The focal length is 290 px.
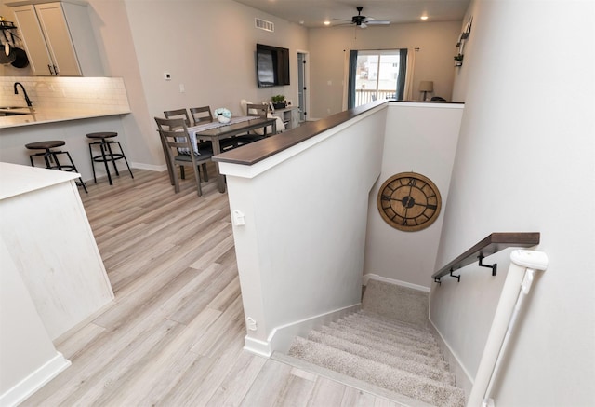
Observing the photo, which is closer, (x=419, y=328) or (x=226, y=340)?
(x=226, y=340)

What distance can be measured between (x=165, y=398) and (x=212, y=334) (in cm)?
41

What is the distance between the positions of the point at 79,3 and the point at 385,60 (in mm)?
7608

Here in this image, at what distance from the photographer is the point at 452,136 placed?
3.90 m

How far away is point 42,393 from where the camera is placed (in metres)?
1.39

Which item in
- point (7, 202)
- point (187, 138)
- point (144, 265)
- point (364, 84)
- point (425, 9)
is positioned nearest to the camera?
point (7, 202)

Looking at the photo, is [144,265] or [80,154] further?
[80,154]

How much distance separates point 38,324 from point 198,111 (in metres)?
4.01

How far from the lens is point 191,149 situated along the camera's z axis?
370cm

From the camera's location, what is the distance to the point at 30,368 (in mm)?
1392

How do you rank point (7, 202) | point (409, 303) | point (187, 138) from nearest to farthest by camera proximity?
1. point (7, 202)
2. point (187, 138)
3. point (409, 303)

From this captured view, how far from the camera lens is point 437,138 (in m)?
4.03

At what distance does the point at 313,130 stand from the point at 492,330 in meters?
1.31

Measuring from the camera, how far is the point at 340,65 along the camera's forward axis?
9.14 m

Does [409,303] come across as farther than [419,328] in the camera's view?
Yes

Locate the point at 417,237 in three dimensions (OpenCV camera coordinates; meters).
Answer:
(1.97, 0.56, 4.82)

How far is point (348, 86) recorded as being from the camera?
912 centimetres

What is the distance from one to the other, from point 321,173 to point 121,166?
4148 millimetres

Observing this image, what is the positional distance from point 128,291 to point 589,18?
2640 millimetres

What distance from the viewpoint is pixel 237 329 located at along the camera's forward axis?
5.78 ft

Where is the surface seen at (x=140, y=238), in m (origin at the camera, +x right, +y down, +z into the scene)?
(-1.48, 0.33, 2.79)

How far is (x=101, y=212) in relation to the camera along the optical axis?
10.9ft

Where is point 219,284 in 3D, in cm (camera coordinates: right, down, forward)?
(-57, 60, 217)
